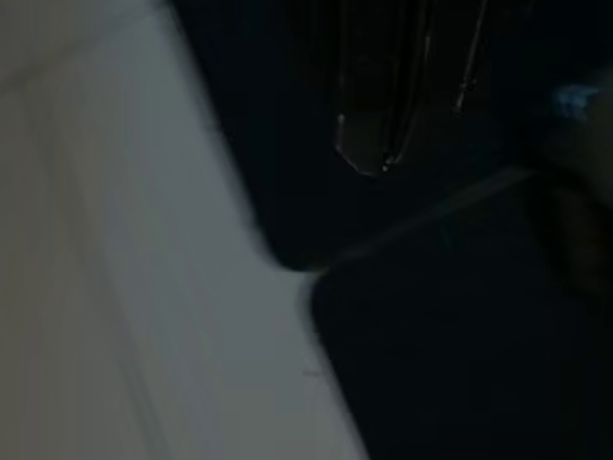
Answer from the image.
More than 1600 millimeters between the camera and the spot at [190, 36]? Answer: No
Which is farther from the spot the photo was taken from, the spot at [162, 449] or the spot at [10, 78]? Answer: My answer is the spot at [10, 78].
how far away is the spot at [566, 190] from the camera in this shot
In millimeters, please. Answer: That's 556 millimeters.
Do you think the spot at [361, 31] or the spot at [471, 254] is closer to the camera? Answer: The spot at [361, 31] is nearer.
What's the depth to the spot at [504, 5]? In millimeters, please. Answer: The camera is 71 millimeters from the spot at [504, 5].
